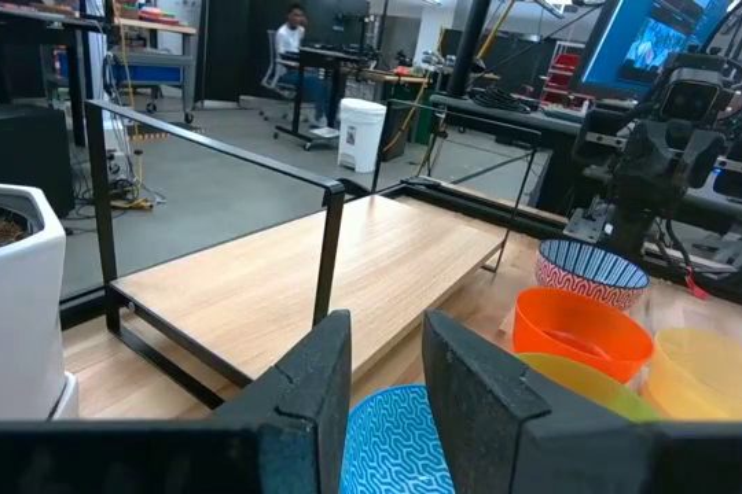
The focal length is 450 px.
the blue wave-patterned bowl at pixel [393, 457] L/R of the jaws: right
the yellow bowl at pixel [577, 376] left-right offset from the gripper axis (mm; positive means right): +163
end effector to the blue wave-patterned bowl at pixel [393, 457] axial (mm): 95
Aim at the yellow bowl at pixel [577, 376] image vertical direction: down
TCP approach distance the yellow bowl at pixel [577, 376] (mm): 184
